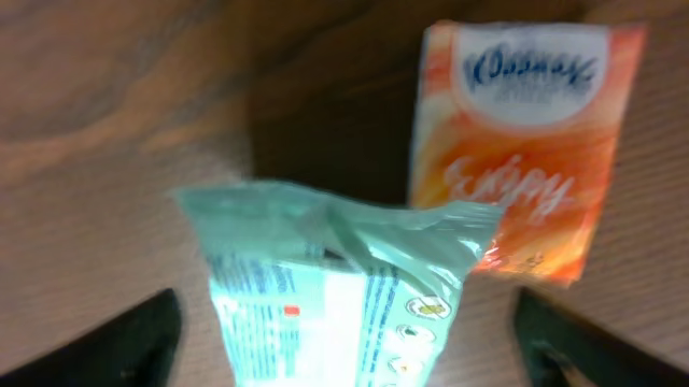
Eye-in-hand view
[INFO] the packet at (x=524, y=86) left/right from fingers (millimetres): 45 to the right
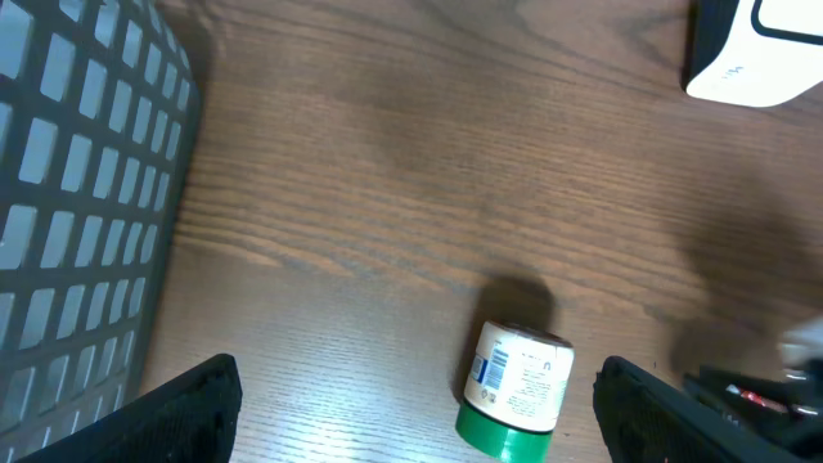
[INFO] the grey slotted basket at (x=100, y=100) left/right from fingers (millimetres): 154 to the left
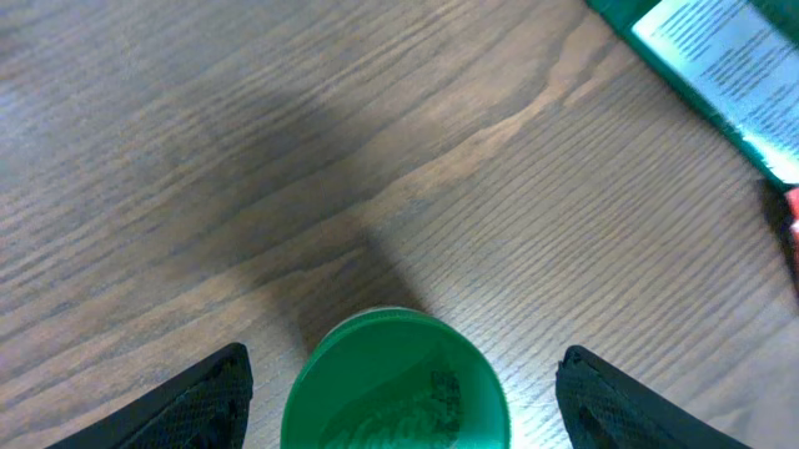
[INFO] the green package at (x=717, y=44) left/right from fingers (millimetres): 176 to the right
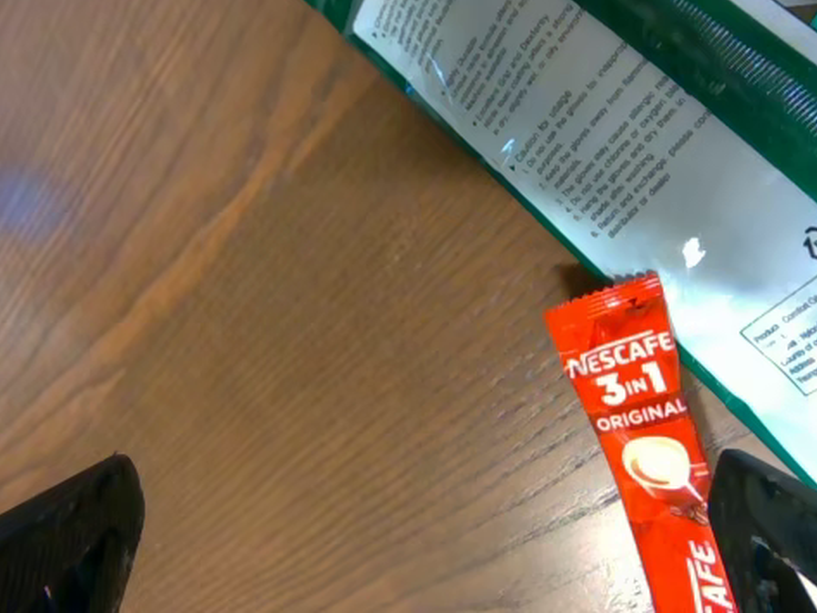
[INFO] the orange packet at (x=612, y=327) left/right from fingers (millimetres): 55 to the right
